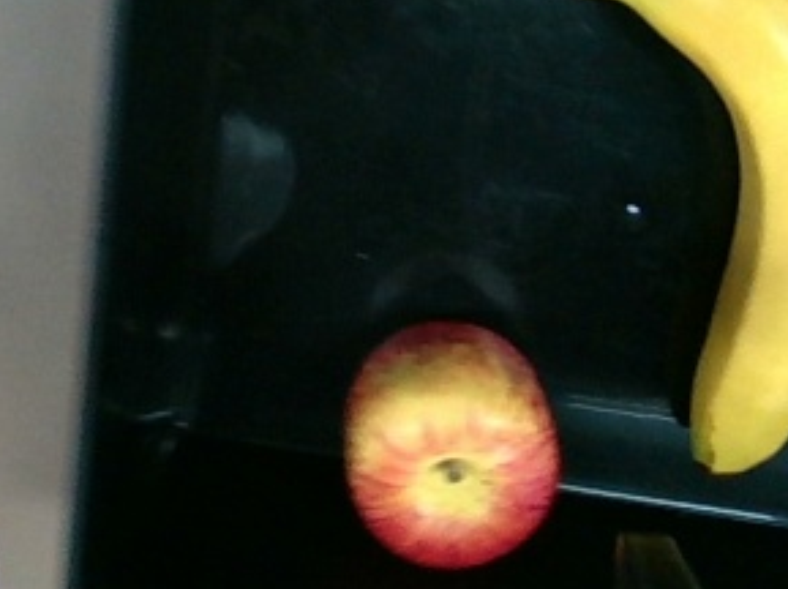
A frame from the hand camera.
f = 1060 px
Please tell me the depth of the box as seen from the camera.
Options: 36.1 cm | 76.7 cm
36.1 cm
Jaw opening for the apple at <451, 432>?
Options: 26.5 cm | 13.2 cm | 6.6 cm | 52.9 cm
6.6 cm
